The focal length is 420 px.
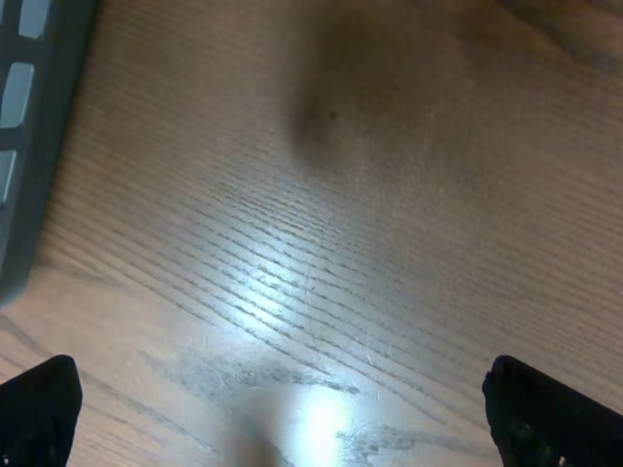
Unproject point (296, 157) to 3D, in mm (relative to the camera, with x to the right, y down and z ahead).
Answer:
(-8, -36, 202)

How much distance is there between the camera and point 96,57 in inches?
7.91

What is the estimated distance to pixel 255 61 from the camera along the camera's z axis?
19.4 cm

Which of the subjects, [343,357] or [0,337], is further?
[0,337]

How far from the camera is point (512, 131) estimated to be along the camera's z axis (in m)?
0.191

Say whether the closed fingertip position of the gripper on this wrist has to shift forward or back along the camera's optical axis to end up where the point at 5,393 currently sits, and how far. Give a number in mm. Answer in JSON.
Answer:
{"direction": "back", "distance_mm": 22}

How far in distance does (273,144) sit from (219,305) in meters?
0.090

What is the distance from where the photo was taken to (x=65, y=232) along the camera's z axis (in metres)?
0.223

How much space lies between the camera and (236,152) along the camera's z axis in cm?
20.5

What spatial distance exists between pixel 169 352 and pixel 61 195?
4.14 inches

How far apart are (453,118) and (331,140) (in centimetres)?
5.5

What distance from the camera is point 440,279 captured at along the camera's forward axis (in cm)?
20.9

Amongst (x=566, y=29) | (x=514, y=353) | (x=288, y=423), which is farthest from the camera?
(x=288, y=423)

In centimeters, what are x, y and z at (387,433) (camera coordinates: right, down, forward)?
(4.1, 10.9, 23.1)

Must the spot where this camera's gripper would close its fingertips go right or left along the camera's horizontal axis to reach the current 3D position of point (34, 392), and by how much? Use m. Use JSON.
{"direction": "left", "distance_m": 0.046}

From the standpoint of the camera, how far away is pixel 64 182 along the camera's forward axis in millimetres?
217

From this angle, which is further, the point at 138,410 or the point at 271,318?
the point at 138,410

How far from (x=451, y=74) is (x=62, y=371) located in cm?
18.2

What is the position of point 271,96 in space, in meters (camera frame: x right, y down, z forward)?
(-0.019, -0.064, 0.197)

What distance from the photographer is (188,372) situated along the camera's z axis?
0.772ft

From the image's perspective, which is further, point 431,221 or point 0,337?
point 0,337

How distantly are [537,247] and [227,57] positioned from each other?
168mm

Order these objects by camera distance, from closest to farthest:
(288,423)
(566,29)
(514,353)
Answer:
(566,29), (514,353), (288,423)

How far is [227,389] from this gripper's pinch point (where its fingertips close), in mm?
156

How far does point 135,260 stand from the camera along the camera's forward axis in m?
0.223

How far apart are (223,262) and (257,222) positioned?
29 mm

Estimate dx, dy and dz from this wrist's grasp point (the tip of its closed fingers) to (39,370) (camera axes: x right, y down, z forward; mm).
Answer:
(-47, -6, -13)
